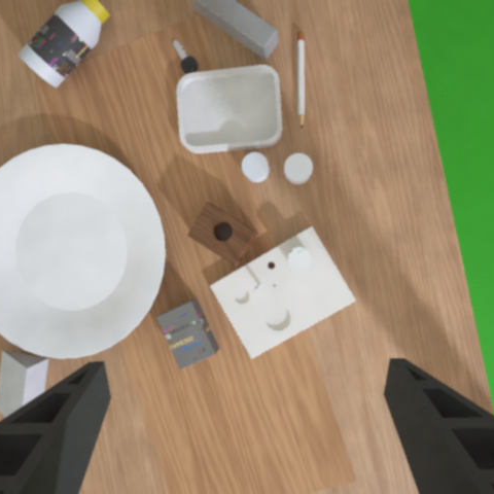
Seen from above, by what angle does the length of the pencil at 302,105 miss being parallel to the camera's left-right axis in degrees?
89 deg.
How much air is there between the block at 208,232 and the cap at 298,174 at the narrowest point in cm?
7 cm.
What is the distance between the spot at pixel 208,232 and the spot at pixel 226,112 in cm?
14 cm.
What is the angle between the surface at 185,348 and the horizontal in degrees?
0 deg.
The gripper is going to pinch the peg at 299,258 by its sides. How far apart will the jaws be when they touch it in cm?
2 cm.
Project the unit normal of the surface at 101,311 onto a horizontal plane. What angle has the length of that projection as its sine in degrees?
18 deg.
